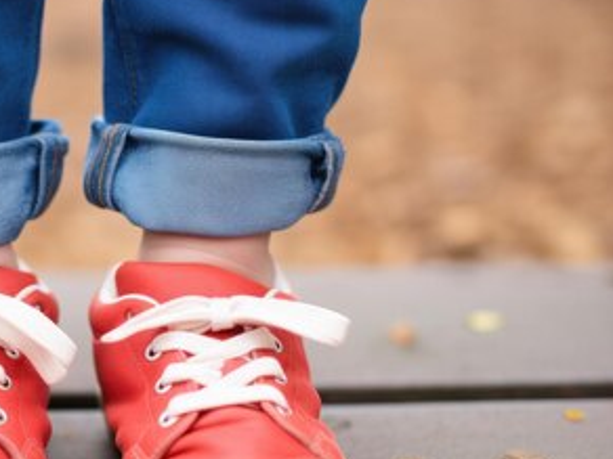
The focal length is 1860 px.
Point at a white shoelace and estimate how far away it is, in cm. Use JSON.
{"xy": [227, 348], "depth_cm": 57.5}
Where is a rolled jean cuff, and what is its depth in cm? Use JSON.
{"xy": [208, 179], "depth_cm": 58.0}
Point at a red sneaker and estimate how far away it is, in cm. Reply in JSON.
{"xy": [219, 418], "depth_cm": 55.7}
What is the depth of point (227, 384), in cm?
56.4
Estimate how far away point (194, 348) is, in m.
0.576
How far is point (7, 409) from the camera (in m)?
0.575
